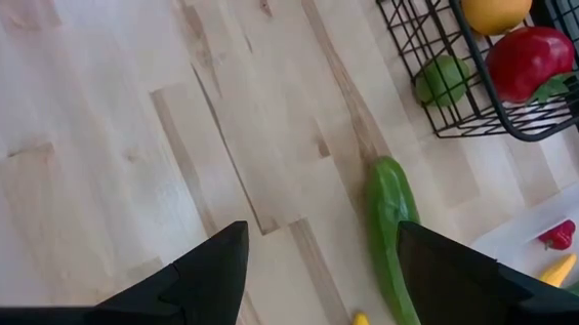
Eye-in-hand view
Input: On which side should I place a label so it sits over the green cucumber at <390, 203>, left or right?
Output: Right
Input: If I poke the right side of the green cucumber, as seen in the image, does it move closer to the red fruit at <530, 57>?
Output: No
Input: Which way should the wrist camera pan, right or left, to push the red fruit at <530, 57> out of the image soonest?
Output: Left
Input: Reading the picture downward from its upper edge, which comes last, the small yellow pepper at <557, 272> or the red fruit at <530, 57>?
Output: The small yellow pepper
